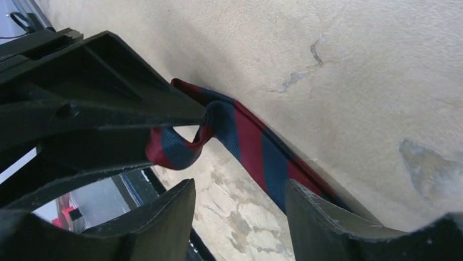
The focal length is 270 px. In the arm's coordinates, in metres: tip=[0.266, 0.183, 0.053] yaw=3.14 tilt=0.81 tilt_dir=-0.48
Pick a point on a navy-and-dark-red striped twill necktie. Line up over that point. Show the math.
Navy-and-dark-red striped twill necktie: at (273, 165)
Going straight down, the gripper lands at: (284, 150)
Error right in the image ≈ -0.006 m
Error up in the image ≈ -0.012 m
Image right, in the arm's axes = (cos(yaw), sin(yaw)) = (cos(3.14), sin(3.14)) = (-1.000, 0.002)
Image up, in the arm's axes = (-sin(yaw), cos(yaw)) = (-0.002, -1.000)
Move = error right × image right + error up × image up = -0.006 × (-1.000, 0.002) + (-0.012) × (-0.002, -1.000) = (0.006, 0.012) m
New position = tip + move = (0.266, 0.183) + (0.006, 0.012) = (0.272, 0.195) m
Distance to move = √(0.006² + 0.012²) = 0.013 m
Lined up to begin with (within 0.02 m)? 0.013 < 0.02, so yes
